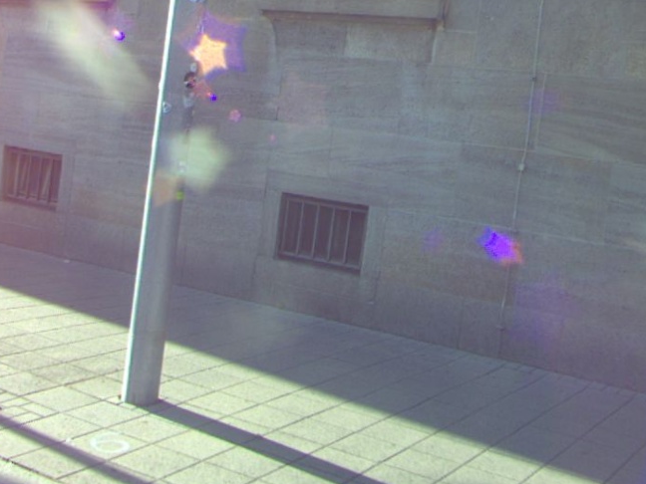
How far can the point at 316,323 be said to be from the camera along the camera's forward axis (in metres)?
7.72

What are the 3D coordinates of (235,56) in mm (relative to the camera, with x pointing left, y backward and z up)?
(752, -8339, 1537)

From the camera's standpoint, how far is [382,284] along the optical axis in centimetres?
763

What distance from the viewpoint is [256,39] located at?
8.23 meters

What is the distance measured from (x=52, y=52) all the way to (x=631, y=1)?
552 cm

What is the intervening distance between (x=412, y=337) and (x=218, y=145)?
2.34m

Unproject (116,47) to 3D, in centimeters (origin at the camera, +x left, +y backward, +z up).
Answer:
(193, -901, 174)

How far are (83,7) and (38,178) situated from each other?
1822mm

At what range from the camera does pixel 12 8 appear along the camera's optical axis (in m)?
9.70

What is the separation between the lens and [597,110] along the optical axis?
6817 millimetres

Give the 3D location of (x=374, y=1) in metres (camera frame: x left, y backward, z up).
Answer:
(-0.39, -7.55, 1.80)

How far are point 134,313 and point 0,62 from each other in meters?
3.84

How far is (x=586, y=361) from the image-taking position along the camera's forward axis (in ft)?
22.5

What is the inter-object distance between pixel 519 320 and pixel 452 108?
5.19ft

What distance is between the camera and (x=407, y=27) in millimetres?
7501

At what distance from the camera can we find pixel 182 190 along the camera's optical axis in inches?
201

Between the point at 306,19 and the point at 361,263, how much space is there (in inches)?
77.0

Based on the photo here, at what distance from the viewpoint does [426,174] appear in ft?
24.4
